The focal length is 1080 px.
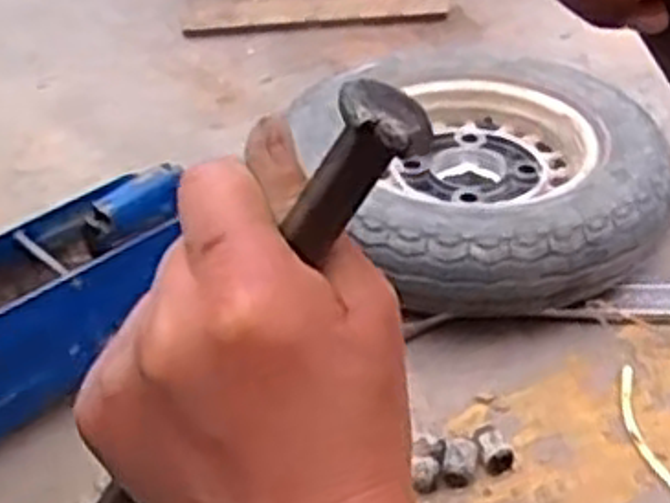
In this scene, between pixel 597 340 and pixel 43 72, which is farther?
pixel 43 72

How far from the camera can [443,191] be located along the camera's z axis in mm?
912

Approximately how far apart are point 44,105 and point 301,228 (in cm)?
89.9

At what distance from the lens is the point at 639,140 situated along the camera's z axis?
0.863m

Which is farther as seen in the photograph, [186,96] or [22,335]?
[186,96]

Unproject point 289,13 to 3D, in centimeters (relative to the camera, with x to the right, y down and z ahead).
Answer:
(-5.2, -26.5, 119.9)

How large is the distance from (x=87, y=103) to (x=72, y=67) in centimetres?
7.4

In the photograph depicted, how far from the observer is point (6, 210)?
0.984 metres

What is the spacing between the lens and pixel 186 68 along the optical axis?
117.1 cm

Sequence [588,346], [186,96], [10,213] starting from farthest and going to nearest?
[186,96] → [10,213] → [588,346]

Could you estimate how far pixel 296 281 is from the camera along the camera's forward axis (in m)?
0.271

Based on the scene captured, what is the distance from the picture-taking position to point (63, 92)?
1.135 metres

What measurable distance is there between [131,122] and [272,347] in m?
0.870

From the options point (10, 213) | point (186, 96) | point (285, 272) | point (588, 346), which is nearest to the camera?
point (285, 272)

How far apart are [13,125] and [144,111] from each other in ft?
0.412

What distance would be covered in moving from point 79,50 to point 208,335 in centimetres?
100.5

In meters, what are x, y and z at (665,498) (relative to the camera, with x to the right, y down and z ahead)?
(0.217, 0.162, 0.711)

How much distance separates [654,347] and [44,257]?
1.478 ft

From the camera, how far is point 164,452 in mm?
277

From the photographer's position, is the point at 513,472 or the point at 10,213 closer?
the point at 513,472

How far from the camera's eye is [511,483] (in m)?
0.728

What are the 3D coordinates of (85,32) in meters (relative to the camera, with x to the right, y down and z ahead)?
(-0.283, -0.250, 1.240)

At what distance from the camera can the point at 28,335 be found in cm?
72.4
